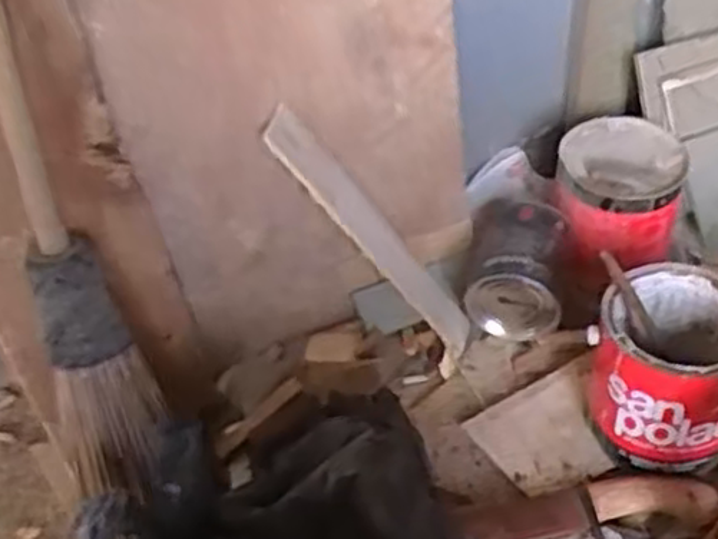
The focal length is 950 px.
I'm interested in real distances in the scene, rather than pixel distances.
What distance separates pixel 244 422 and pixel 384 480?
0.895 feet

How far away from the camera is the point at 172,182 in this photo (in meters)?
0.984

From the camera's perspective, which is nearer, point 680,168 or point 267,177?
point 267,177

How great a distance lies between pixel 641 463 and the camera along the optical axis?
940mm

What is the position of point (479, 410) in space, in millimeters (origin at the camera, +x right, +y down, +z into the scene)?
(132, 155, 1038)

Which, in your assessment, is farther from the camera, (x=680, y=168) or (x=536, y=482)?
(x=680, y=168)

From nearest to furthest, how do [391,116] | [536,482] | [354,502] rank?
1. [354,502]
2. [536,482]
3. [391,116]

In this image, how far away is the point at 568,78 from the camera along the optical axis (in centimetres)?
122.1

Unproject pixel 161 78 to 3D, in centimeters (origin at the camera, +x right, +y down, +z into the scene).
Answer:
(-18.8, -18.3, 91.5)

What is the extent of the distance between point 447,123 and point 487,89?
17.5 cm

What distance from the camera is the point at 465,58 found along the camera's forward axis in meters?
1.199

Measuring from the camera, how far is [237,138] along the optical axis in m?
0.965

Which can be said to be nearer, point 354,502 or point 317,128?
point 354,502

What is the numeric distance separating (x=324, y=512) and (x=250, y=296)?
341 millimetres

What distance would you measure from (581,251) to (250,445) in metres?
0.450

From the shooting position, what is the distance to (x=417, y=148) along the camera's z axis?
1080mm

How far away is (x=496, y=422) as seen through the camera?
1023 mm

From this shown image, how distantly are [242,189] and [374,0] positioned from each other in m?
0.240

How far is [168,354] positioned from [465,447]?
330 mm

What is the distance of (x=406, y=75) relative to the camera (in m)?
1.044

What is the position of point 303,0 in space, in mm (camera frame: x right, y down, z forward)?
(-55, -266, 944)

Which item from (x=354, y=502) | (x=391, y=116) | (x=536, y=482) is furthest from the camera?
(x=391, y=116)

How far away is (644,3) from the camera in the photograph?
1.182 m
